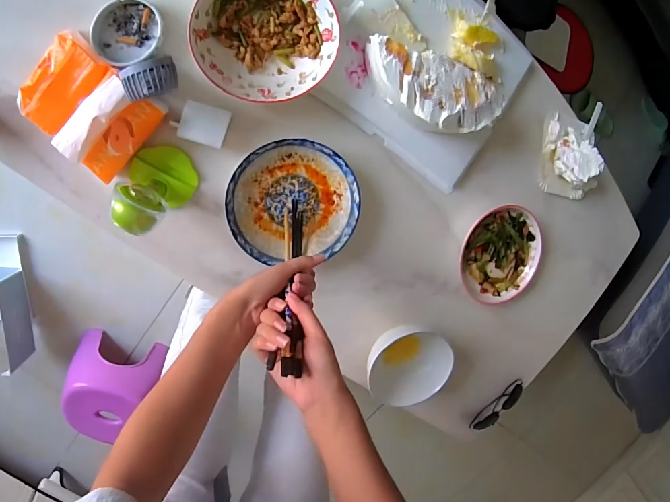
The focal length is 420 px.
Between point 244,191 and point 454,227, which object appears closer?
point 244,191

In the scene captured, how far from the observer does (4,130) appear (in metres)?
0.442

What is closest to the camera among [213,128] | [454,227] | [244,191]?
[213,128]

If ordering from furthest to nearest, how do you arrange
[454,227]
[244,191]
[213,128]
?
[454,227] > [244,191] > [213,128]

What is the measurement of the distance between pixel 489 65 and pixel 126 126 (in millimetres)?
509

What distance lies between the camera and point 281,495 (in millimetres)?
523

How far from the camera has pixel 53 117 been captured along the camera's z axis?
0.423 metres

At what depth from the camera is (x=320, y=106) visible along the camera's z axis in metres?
0.552

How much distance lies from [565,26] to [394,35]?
0.646 metres

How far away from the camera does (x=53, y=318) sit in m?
1.021

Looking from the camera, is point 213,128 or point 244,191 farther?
point 244,191

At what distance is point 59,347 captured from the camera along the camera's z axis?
1031 millimetres

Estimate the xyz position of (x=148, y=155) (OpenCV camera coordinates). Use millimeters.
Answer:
(-250, -135, 514)

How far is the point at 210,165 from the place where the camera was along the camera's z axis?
0.543 m

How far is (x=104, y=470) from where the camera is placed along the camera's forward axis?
0.824 feet

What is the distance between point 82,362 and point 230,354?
0.812m

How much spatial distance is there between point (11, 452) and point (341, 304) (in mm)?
1407

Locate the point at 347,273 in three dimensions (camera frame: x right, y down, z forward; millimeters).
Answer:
(19, 35, 645)

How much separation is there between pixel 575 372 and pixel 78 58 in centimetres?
180.4

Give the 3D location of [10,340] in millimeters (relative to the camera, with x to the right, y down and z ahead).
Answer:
(-829, 228, 810)

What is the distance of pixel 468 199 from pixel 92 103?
562 millimetres

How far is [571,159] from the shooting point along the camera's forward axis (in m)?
0.601
